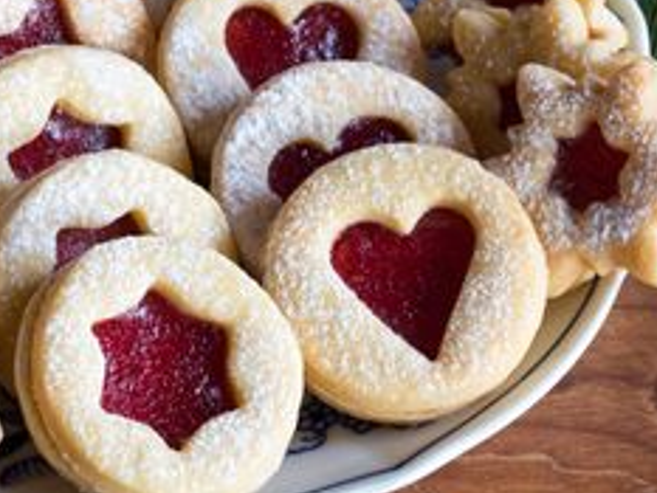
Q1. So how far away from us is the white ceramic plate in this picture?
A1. ~24 inches

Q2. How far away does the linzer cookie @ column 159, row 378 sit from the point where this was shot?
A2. ~24 inches

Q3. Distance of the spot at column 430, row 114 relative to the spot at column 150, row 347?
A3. ~3 inches

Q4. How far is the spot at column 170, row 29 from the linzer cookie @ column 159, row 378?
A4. ~3 inches

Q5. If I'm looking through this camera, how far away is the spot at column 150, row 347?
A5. ~24 inches

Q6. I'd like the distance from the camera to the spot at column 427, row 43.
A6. ~26 inches

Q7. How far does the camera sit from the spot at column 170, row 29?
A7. ~26 inches

